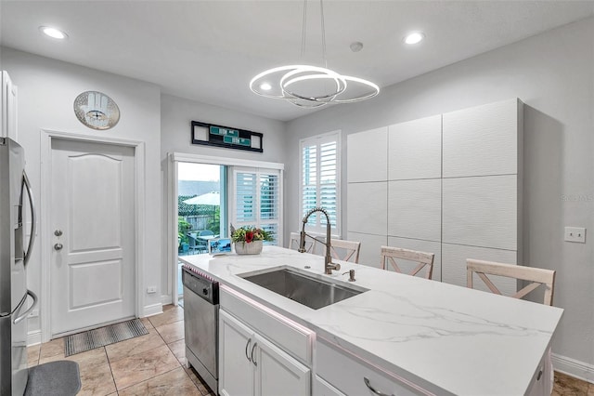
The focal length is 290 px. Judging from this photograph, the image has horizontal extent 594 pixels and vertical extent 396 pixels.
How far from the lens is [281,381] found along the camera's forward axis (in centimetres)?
135

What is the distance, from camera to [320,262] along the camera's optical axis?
7.27ft

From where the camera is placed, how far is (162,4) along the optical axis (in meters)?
2.07

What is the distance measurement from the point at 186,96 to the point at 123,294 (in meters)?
2.61

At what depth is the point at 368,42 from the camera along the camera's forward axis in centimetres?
256

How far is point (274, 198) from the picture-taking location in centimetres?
496

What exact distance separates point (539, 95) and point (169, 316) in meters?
4.36

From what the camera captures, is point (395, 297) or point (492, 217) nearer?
point (395, 297)

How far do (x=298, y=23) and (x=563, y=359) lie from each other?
3.42 meters

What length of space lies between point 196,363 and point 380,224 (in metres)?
2.23

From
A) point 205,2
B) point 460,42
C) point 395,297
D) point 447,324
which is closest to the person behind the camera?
point 447,324

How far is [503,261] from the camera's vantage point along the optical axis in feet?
7.69

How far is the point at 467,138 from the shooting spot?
2.56 m

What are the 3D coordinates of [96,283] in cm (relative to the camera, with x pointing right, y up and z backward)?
(-223, -94, -320)

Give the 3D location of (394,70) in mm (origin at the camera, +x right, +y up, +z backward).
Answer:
(1055, 1375, -3113)

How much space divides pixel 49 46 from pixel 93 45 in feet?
1.32

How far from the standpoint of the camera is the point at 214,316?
1933mm

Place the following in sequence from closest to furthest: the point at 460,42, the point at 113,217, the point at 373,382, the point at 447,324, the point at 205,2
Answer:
the point at 373,382 < the point at 447,324 < the point at 205,2 < the point at 460,42 < the point at 113,217

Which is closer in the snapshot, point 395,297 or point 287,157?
point 395,297

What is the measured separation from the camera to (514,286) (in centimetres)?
228

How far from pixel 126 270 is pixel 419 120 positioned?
3657 millimetres

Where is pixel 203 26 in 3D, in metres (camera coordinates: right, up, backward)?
(-0.76, 1.39, -2.34)

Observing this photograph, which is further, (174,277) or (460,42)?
(174,277)
